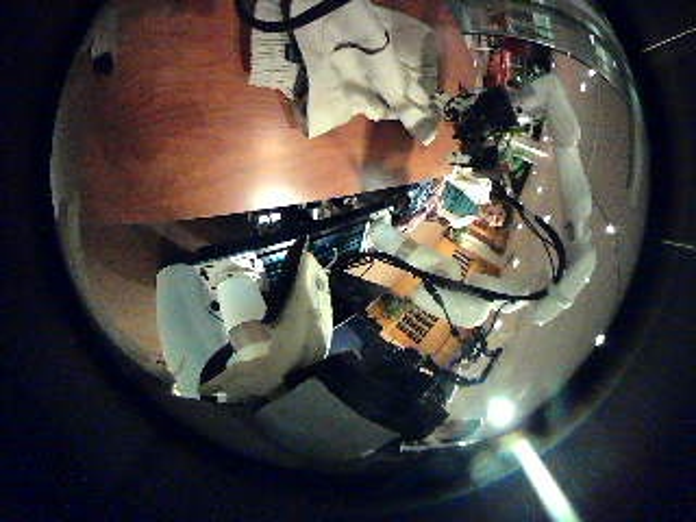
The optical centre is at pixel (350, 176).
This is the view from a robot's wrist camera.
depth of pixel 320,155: 25.6 cm
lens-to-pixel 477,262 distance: 440.2 cm
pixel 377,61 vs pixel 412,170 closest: Pixel 377,61
